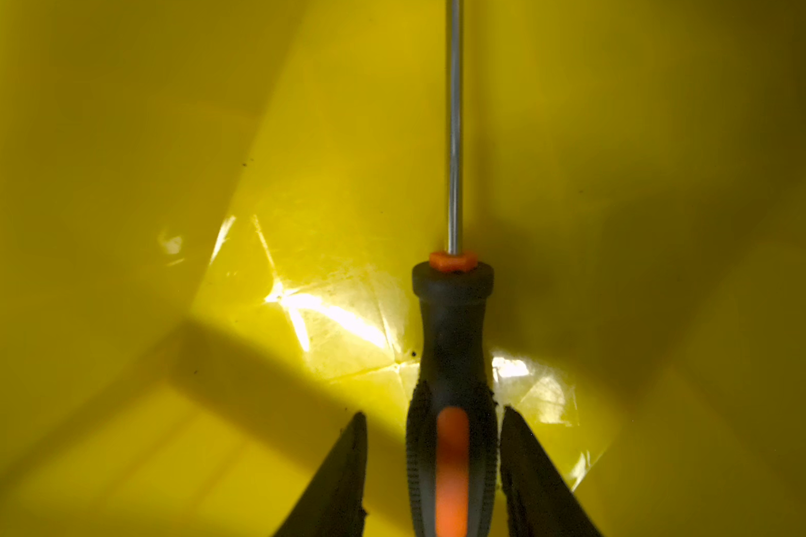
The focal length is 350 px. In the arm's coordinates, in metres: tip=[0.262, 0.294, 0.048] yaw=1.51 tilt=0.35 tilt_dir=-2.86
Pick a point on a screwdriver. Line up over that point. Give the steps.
Screwdriver: at (452, 343)
Where the gripper would land: (437, 420)
Offset right in the picture ≈ 0.004 m
Offset up in the picture ≈ 0.020 m
Picture right, in the arm's axes = (cos(yaw), sin(yaw)) = (cos(1.51), sin(1.51)) = (0.061, 0.998)
Picture up, in the arm's axes = (-sin(yaw), cos(yaw)) = (-0.998, 0.061)
Move = offset right × picture right + offset up × picture up = 0.004 × (0.061, 0.998) + 0.020 × (-0.998, 0.061) = (-0.020, 0.005) m
Target = tip + move = (0.262, 0.294) + (-0.020, 0.005) = (0.242, 0.299) m
Length of the move = √((-0.020)² + 0.005²) = 0.021 m
Lined up before the move (within 0.02 m)? 0.021 ≥ 0.02, so no
